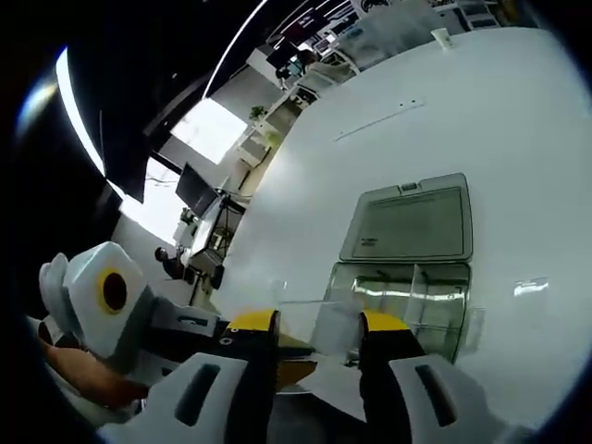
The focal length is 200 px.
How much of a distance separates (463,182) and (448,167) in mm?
60

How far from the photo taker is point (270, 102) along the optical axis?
15.148 feet

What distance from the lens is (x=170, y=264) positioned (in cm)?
246.8

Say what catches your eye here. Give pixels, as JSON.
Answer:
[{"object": "transparent divider", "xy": [319, 318]}, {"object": "clear box", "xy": [407, 310]}]

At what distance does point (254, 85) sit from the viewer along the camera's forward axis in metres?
4.343

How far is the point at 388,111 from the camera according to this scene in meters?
0.410

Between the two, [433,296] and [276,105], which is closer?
[433,296]

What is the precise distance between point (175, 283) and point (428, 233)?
4419mm

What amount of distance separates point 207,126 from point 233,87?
1425 mm

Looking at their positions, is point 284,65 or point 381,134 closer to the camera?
point 381,134

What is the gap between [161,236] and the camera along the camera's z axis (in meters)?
3.169

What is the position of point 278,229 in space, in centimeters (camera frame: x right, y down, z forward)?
(-8.3, 1.1, 50.4)

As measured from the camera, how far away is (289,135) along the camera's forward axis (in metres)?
0.989

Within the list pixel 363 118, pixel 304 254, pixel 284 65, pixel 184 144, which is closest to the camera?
pixel 304 254

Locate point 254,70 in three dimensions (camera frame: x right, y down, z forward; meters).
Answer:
(-1.669, -4.611, 4.284)

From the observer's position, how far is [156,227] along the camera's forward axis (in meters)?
3.112

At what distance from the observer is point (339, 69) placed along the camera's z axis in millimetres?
1508

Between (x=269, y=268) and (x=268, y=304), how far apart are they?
0.093 m
